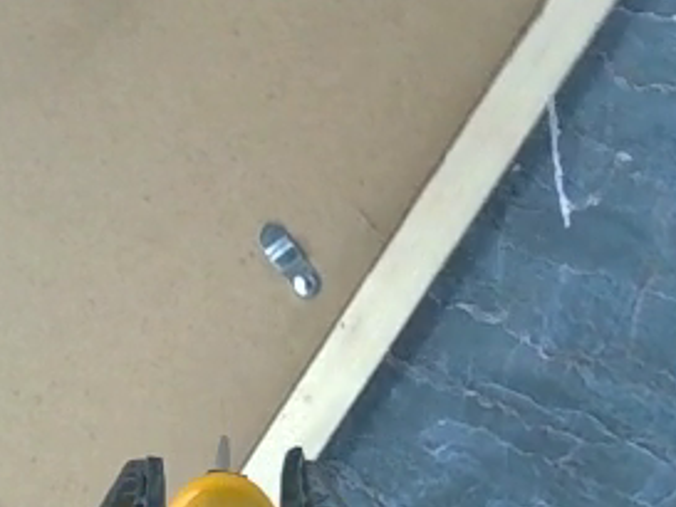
(1) Guess how far the surface at (8,476) is from the lens. Measure in inches. Round it. Digits only.
Solution: 12
(2) Range to the surface at (669,112) in inches? Round it. Digits only.
Solution: 12
(3) I want to know how far the surface at (105,65) is from the camera. Measure in inches. Round it. Digits only.
Solution: 12
(4) how far away is the surface at (48,30) from the camera in this shot
Measure in inches. Round it. Digits only.
Solution: 12
(5) depth of the surface at (434,40)
Measure in inches. Round it. Digits only.
Solution: 12
(6) How far from the camera would you say the surface at (236,293) is in inches? Round it. Digits only.
Solution: 12
(7) Distance, the surface at (48,30) to the surface at (434,40) in inches? Round it. Digits only.
Solution: 4
